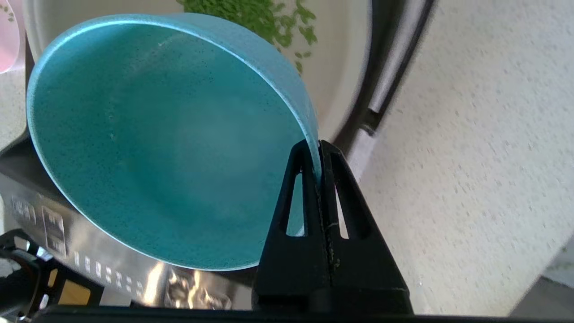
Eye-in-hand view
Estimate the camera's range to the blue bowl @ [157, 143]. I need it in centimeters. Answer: Somewhere near 17.3 cm.
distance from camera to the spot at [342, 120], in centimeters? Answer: Maybe 19.0 cm.
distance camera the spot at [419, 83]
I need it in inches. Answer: Approximately 13.0 in.
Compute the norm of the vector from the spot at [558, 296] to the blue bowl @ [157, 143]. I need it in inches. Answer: Approximately 20.7 in.
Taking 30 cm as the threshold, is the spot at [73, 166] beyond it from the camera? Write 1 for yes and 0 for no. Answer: 0
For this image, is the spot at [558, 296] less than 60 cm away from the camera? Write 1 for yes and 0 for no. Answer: 1
